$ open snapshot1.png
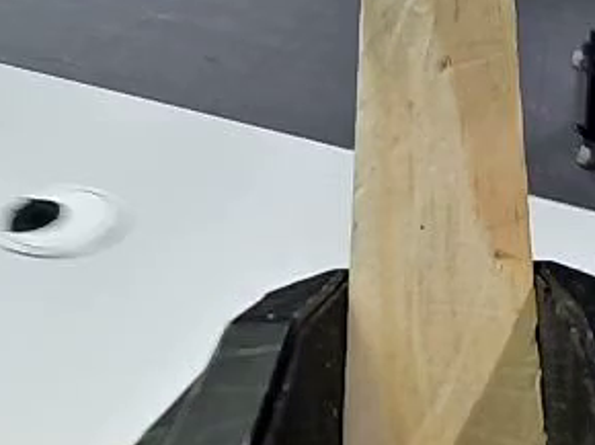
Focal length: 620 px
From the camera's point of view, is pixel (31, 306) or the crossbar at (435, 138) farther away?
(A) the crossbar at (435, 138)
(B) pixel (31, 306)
B
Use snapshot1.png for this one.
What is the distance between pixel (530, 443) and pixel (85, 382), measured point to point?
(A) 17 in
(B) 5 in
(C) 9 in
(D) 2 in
C
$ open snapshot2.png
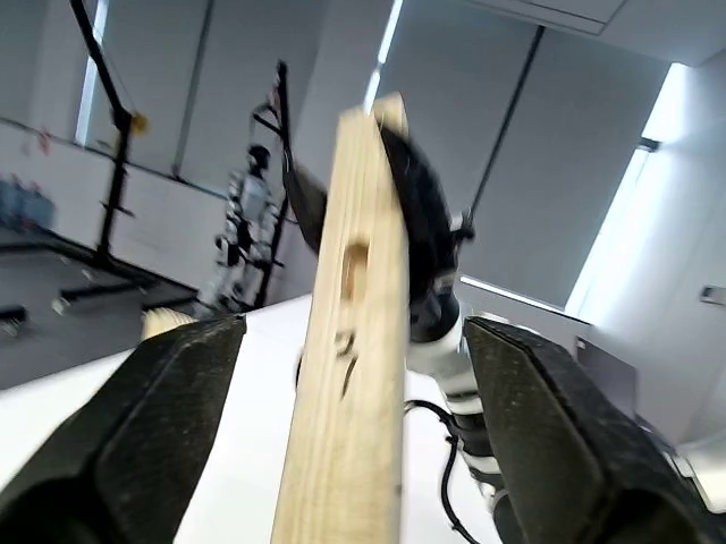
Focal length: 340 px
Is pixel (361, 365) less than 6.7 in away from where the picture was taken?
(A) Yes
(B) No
A
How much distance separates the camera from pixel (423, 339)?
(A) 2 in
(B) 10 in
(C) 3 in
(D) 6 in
B
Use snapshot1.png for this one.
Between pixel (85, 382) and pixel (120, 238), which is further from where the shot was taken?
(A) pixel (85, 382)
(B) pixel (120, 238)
B
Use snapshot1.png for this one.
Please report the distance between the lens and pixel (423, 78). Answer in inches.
4 in
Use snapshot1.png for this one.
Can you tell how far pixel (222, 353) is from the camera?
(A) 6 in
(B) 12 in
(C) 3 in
C
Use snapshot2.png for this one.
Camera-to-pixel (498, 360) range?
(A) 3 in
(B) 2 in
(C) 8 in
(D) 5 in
A
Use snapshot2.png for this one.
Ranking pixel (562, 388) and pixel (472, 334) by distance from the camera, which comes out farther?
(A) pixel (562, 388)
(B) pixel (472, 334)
B
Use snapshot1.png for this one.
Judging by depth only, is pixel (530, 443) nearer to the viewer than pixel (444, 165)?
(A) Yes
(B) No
A
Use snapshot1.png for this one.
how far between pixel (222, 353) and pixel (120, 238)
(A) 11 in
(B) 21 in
A
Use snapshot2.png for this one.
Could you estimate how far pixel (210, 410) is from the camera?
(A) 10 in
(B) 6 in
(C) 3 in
C
